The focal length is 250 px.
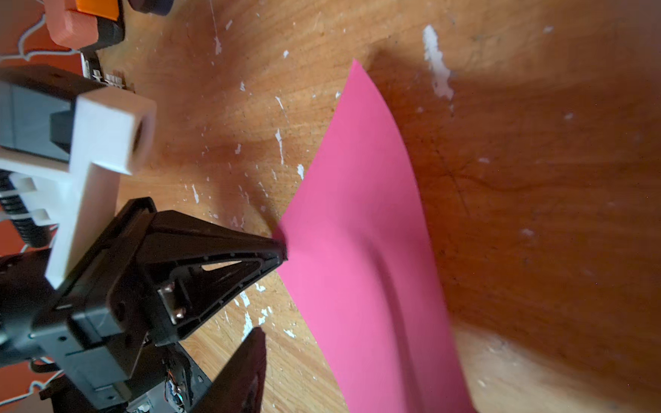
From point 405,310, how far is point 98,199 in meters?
0.159

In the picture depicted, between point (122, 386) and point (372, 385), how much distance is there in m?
0.133

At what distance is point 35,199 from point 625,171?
0.736 feet

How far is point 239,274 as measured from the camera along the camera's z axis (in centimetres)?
17.4

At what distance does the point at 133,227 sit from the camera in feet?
0.487

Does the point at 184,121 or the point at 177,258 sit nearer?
the point at 177,258

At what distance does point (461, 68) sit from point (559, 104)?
3.3 cm

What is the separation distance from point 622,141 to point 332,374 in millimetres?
178

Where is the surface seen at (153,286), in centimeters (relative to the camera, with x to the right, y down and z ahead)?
(-9.6, 4.1, 14.0)

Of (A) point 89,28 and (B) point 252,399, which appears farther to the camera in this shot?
(A) point 89,28

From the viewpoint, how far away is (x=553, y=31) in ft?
0.247

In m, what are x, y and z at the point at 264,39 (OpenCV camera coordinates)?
(-0.042, -0.100, 0.159)

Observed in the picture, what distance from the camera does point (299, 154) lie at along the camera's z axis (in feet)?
0.514

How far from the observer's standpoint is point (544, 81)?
0.079 meters

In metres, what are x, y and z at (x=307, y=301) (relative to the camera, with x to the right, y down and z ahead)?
(-0.016, 0.059, 0.174)

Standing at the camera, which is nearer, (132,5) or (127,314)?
(127,314)

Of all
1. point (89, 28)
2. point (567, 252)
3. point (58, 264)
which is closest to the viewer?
point (567, 252)

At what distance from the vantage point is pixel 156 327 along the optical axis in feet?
0.505

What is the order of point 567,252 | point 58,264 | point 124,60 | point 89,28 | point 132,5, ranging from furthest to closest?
point 124,60, point 89,28, point 132,5, point 58,264, point 567,252

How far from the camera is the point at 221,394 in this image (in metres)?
0.067

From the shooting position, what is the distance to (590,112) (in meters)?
0.074

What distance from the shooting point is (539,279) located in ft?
0.295

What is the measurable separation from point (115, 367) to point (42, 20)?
2.299 feet
